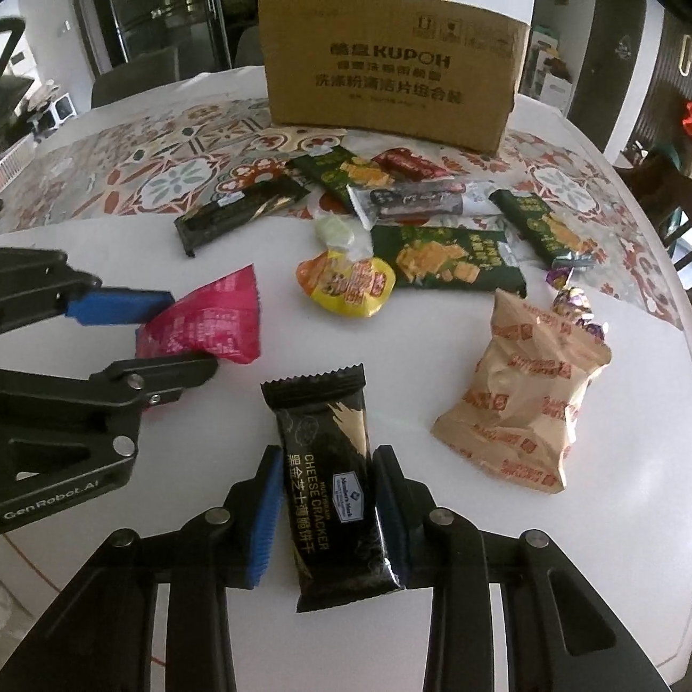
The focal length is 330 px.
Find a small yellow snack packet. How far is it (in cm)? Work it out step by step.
Location: (352, 289)
Edges: (296, 276), (391, 291)
Size in pixels = √((391 − 296)² + (291 − 276)²) = 96 px
Physical size ≈ 4.6 cm
Distance = focal length × physical size ÷ size in pixels = 330 × 4.6 ÷ 96 = 15.8 cm
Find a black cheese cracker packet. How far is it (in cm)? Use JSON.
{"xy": [340, 546], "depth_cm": 9.6}
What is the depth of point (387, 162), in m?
0.21
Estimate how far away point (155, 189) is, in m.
0.23
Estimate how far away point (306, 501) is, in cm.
10.1
